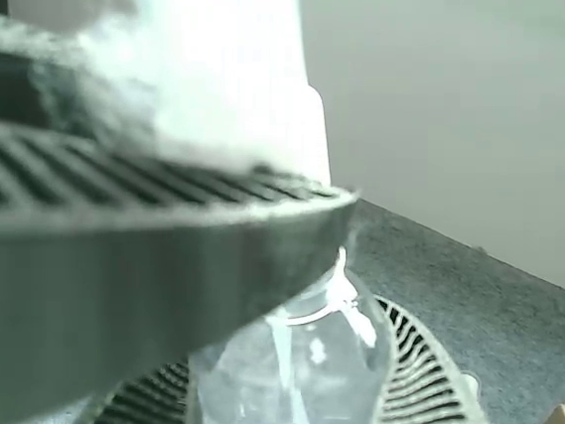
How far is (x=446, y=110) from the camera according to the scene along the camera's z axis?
1.368 ft

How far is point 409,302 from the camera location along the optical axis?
1.154ft

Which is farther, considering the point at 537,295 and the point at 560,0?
the point at 537,295

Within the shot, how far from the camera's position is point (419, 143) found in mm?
440

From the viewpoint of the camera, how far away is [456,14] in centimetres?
38.6

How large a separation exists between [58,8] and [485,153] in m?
0.560

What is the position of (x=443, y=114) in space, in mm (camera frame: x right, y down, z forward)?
(151, -92, 420)

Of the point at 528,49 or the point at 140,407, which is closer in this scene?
the point at 140,407

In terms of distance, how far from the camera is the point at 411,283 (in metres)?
0.374

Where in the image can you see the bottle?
[295, 380]

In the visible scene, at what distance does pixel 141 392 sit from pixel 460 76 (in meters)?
0.400

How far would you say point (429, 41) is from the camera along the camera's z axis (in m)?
0.403

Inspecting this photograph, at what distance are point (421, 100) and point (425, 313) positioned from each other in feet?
0.664

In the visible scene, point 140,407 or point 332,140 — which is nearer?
point 140,407

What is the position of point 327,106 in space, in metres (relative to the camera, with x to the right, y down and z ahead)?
(0.047, -0.111, 0.474)

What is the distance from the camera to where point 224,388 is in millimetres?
94

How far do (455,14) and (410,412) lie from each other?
0.389 meters

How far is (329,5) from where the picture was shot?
434 mm
